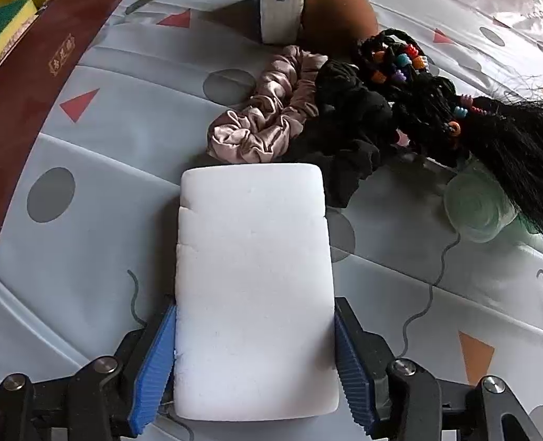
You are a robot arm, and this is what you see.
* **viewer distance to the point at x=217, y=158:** 137 mm
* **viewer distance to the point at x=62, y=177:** 140 mm
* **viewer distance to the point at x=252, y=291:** 108 mm
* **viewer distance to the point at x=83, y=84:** 167 mm
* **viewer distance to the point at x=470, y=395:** 66 mm
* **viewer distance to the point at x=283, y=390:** 98 mm
